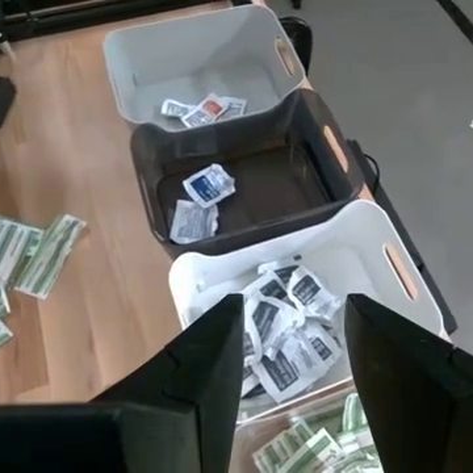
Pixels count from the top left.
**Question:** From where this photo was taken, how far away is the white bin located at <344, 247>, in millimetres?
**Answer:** Maybe 434 mm.

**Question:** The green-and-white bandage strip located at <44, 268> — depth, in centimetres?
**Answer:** 41.7 cm or so.

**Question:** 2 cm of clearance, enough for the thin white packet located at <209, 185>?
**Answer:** No

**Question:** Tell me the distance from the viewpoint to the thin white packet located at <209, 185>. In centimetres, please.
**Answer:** It's about 46.0 cm away.

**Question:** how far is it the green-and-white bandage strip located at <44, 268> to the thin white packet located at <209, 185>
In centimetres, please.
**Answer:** 18.6 cm

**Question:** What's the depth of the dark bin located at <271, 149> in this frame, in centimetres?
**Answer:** Looks like 49.2 cm.

